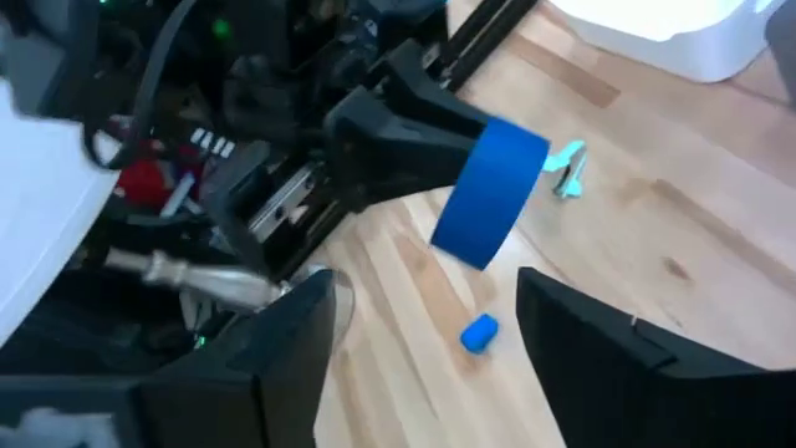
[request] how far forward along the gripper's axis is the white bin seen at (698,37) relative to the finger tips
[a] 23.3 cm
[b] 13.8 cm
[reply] [a]
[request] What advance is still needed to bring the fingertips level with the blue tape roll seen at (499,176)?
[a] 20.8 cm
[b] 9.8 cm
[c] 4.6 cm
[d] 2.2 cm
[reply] [c]
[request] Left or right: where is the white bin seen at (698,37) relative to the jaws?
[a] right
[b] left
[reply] [a]
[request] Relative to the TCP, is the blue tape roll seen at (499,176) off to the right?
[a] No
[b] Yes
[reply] [b]
